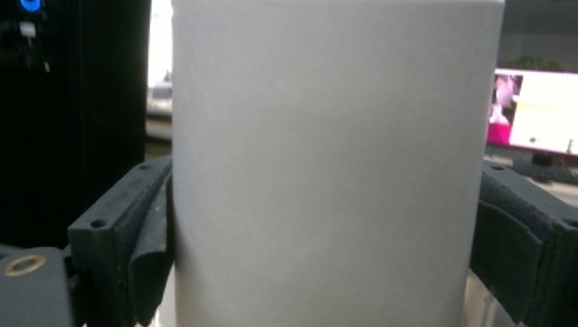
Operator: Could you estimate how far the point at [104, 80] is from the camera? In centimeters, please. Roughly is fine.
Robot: about 134 cm
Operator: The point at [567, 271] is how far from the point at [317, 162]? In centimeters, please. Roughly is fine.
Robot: about 5 cm
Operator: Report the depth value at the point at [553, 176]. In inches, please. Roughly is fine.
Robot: about 61 in
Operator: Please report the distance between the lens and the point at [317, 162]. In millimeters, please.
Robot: about 56 mm
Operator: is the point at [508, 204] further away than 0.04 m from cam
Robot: yes
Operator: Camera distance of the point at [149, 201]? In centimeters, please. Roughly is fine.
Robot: about 8 cm
